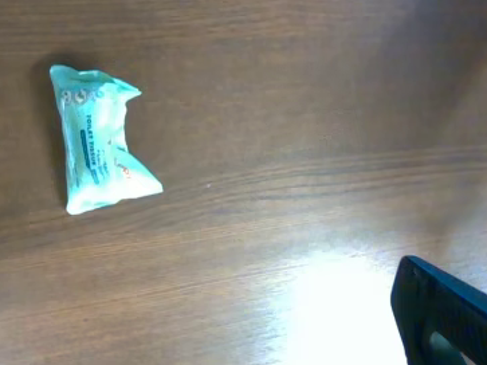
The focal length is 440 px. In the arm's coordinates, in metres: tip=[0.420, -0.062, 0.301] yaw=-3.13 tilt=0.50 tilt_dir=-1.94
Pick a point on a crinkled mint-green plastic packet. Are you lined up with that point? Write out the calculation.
Crinkled mint-green plastic packet: at (109, 177)
Spot straight below the gripper: (114, 171)
Offset right in the picture ~ -0.004 m
Offset up in the picture ~ -0.005 m
Picture right, in the arm's axes = (cos(yaw), sin(yaw)) = (cos(-3.13), sin(-3.13)) = (-1.000, -0.012)
Picture up, in the arm's axes = (-sin(yaw), cos(yaw)) = (0.012, -1.000)
Move = offset right * picture right + offset up * picture up = -0.004 * (-1.000, -0.012) + (-0.005) * (0.012, -1.000) = (0.004, 0.005) m
New position = tip + move = (0.420, -0.062) + (0.004, 0.005) = (0.424, -0.057) m
Distance to move = sqrt(0.004**2 + 0.005**2) = 0.006 m
Lined up (within 0.02 m)? 0.006 < 0.02, so yes
